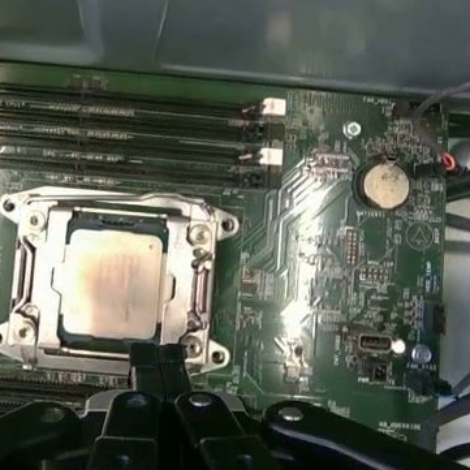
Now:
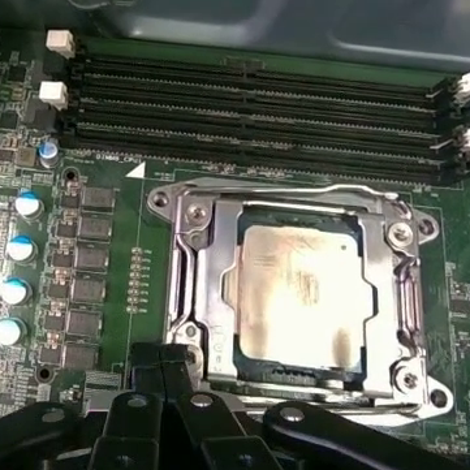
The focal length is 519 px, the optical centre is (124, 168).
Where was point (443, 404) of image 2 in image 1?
[221, 361]
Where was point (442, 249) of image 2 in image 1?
[240, 242]
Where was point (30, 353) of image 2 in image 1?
out of view
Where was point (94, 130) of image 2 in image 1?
out of view
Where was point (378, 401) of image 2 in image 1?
hidden
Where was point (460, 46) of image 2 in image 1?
[270, 66]
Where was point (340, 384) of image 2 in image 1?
hidden
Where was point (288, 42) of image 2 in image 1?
[123, 63]
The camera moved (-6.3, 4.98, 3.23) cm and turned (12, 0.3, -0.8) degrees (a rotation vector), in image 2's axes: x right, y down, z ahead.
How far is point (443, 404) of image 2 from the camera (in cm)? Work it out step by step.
Same point in image 1: (221, 361)
Lens distortion: too large to triangulate
Depth ≈ 16.4 cm
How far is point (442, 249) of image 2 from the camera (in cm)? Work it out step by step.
Same point in image 1: (240, 242)
Lens distortion: small
Corrected for the turn = (240, 242) rotated by (-12, -0.3, 0.8) degrees = (242, 360)
Shift in x = 242 − 442 = -200 px
Pixels from centre = 242 − 124 = 118 px
Depth = (focal length × move right − pixels from centre × move ahead) ÷ shift = (519 × (-6.3) − 118 × 3.23) ÷ (-200) = (-3269.7 − 381.14) ÷ (-200) = -3650.84 ÷ (-200) = 18.3 cm
